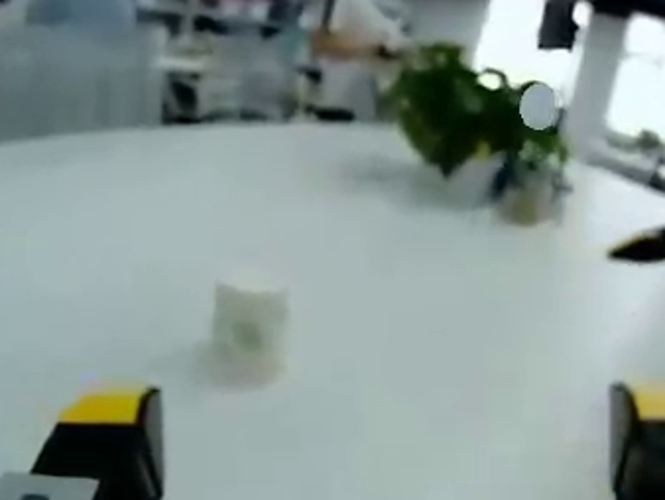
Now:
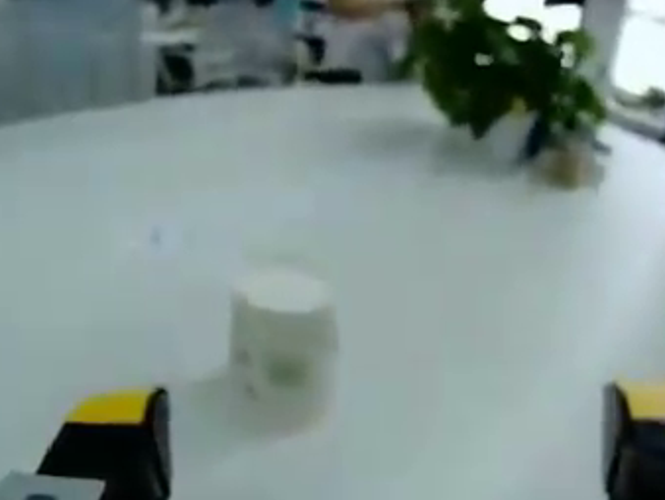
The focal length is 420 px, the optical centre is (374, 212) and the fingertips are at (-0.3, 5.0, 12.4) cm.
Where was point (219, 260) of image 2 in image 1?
[208, 272]
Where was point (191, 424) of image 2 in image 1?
[184, 421]
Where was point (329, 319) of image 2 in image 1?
[306, 331]
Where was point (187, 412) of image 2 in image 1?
[180, 409]
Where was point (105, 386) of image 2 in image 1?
[98, 385]
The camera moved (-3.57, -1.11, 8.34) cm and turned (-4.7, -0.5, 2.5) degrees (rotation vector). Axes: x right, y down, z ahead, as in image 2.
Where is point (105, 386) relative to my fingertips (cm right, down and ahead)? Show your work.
Match in image 1: (98, 385)
Lens distortion: too large to triangulate
Depth ≈ 20.2 cm
Right of the camera ≈ -16.5 cm
Down from the camera ≈ 10.7 cm
From the fingertips = (right, down, depth) − fingertips = (-16.5, 10.7, 20.2) − (-0.3, 5.0, 12.4) = (-16.2, 5.7, 7.8) cm
Would the fingertips close on that exact spot? no
